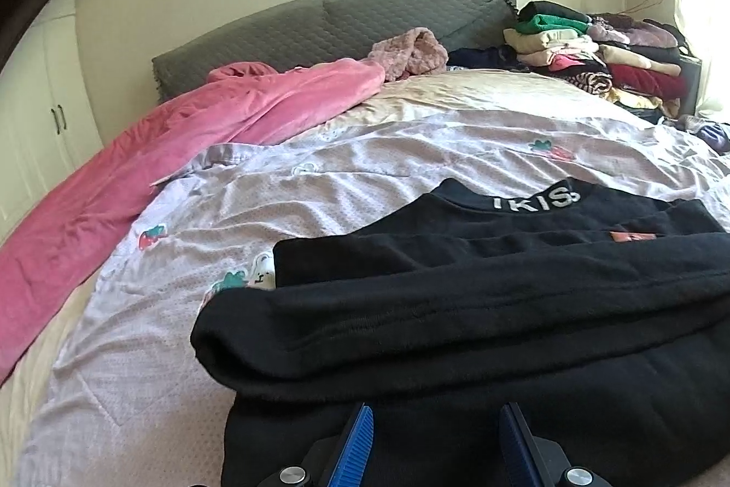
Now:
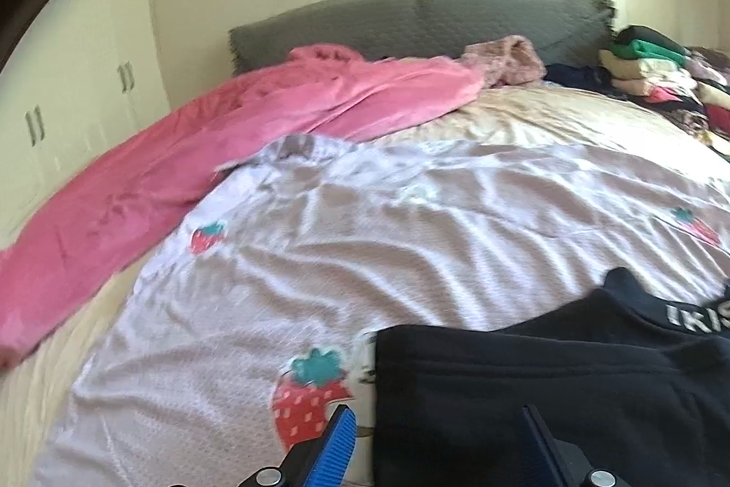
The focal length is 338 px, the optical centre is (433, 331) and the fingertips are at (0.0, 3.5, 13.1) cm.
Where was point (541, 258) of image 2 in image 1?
[393, 190]
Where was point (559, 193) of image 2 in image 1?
[416, 146]
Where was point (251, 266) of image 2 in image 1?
[186, 242]
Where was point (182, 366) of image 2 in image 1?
[138, 314]
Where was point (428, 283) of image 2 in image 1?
[305, 219]
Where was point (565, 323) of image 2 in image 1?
[397, 220]
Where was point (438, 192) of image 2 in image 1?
[322, 164]
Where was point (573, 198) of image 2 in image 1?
[428, 147]
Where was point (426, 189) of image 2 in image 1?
[313, 164]
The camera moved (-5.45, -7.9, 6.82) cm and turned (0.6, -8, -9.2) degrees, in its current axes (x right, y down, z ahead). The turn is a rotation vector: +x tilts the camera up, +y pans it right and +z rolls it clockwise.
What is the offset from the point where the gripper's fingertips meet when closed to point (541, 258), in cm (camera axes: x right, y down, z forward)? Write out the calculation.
In image 1: (393, 190)
Lens distortion: too large to triangulate
Depth by eye ≈ 23.8 cm
Right of the camera ≈ 8.0 cm
Down from the camera ≈ -5.4 cm
Offset = (right, down, depth) − fingertips = (8.0, -5.4, 23.8) − (0.0, 3.5, 13.1) = (8.0, -8.9, 10.7) cm
Between the fingers? no
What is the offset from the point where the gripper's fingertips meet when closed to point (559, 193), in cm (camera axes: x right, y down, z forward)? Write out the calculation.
In image 1: (416, 146)
Lens distortion: too large to triangulate
Depth by eye ≈ 28.5 cm
Right of the camera ≈ 11.9 cm
Down from the camera ≈ -12.9 cm
Offset = (right, down, depth) − fingertips = (11.9, -12.9, 28.5) − (0.0, 3.5, 13.1) = (11.9, -16.4, 15.4) cm
Between the fingers? no
